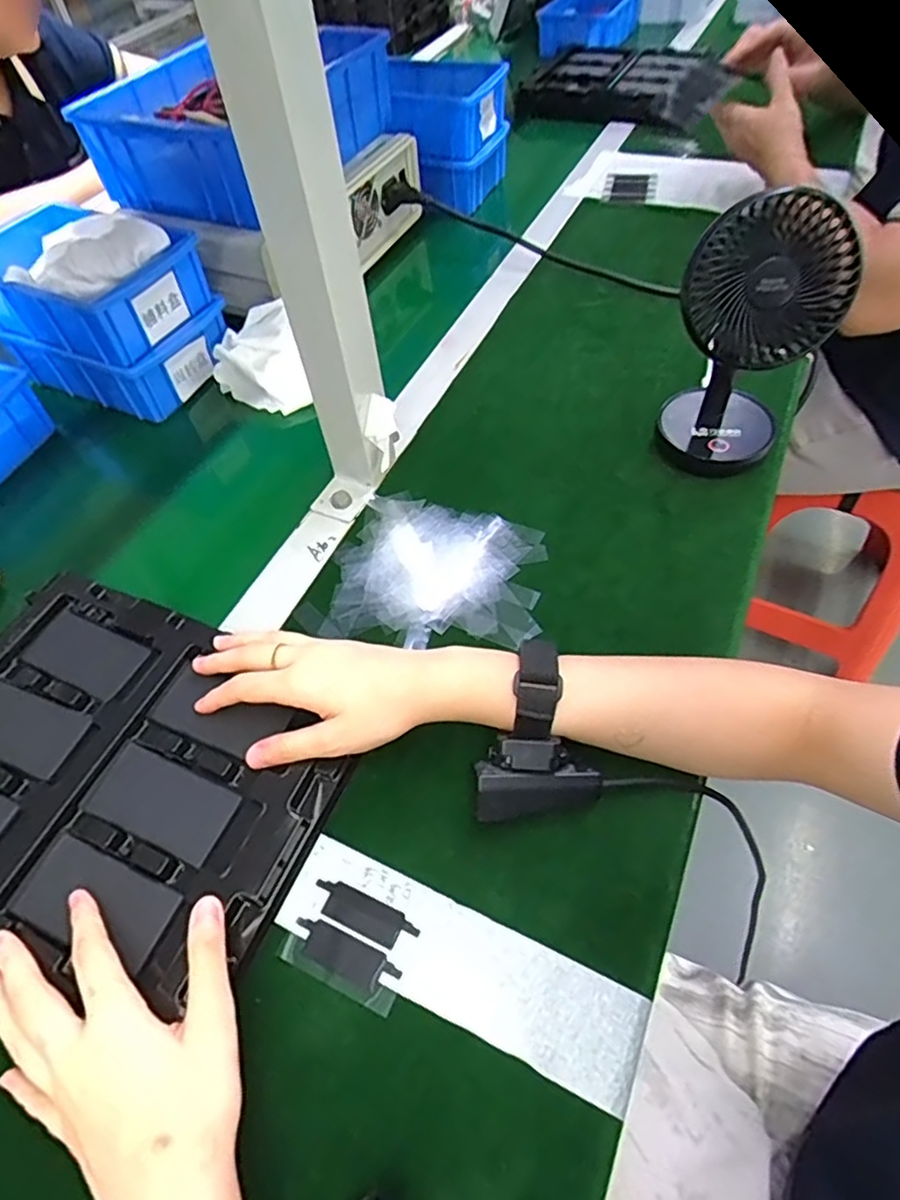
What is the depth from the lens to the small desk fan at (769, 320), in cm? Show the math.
Edges: (822, 190), (668, 459)
Real size across the view ≈ 25.2 cm
Size in pixels = √((822 − 668)² + (459 − 190)²) = 310 px
Focal length ≈ 630 px
Depth = focal length × real size ÷ size in pixels = 630 × 25.2 ÷ 310 = 51.2 cm
